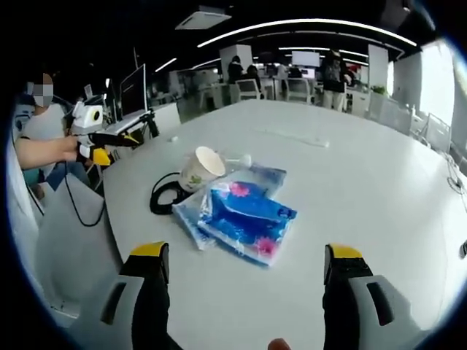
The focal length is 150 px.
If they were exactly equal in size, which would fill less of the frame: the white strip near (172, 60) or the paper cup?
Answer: the white strip
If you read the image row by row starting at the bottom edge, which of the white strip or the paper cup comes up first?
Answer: the paper cup
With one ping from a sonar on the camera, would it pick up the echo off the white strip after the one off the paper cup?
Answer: yes
